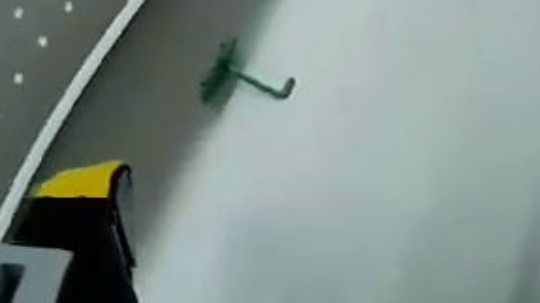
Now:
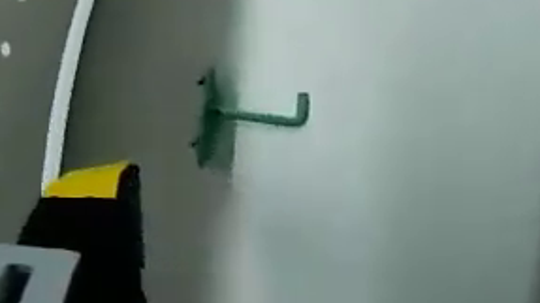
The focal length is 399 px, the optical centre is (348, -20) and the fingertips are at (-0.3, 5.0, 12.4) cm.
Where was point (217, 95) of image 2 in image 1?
[231, 57]
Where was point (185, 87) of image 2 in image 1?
[209, 45]
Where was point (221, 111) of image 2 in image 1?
[230, 69]
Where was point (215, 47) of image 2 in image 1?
[241, 27]
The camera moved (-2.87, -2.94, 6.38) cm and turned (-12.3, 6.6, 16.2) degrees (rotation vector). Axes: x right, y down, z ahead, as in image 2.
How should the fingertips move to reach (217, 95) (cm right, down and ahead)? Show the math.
Match in image 1: (231, 57)
Lens distortion: large, but it has little effect on this depth
Without the rotation = (231, 57) rotated by (12.3, -6.6, -16.2) degrees = (198, 9)
Disparity in y = 9 − 95 = -86 px
Pixels from centre = 9 − (-20) = 29 px
Depth = (focal length × move down − pixels from centre × move ahead) ÷ disparity = (399 × (-2.94) − 29 × 6.38) ÷ (-86) = (-1173.06 − 185.02) ÷ (-86) = -1358.08 ÷ (-86) = 15.8 cm
Right of the camera ≈ -5.5 cm
Down from the camera ≈ 4.9 cm
Offset = (right, down, depth) − fingertips = (-5.5, 4.9, 15.8) − (-0.3, 5.0, 12.4) = (-5.2, -0.1, 3.4) cm
Between the fingers? no
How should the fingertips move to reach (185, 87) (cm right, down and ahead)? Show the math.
Match in image 1: (209, 45)
Lens distortion: large, but it has little effect on this depth
Without the rotation = (209, 45) rotated by (12.3, -6.6, -16.2) degrees = (172, 4)
Disparity in y = 4 − 87 = -83 px
Pixels from centre = 4 − (-20) = 24 px
Depth = (focal length × move down − pixels from centre × move ahead) ÷ disparity = (399 × (-2.94) − 24 × 6.38) ÷ (-83) = (-1173.06 − 153.12) ÷ (-83) = -1326.18 ÷ (-83) = 16.0 cm
Right of the camera ≈ -7.1 cm
Down from the camera ≈ 4.7 cm
Offset = (right, down, depth) − fingertips = (-7.1, 4.7, 16.0) − (-0.3, 5.0, 12.4) = (-6.8, -0.3, 3.6) cm
Between the fingers? no
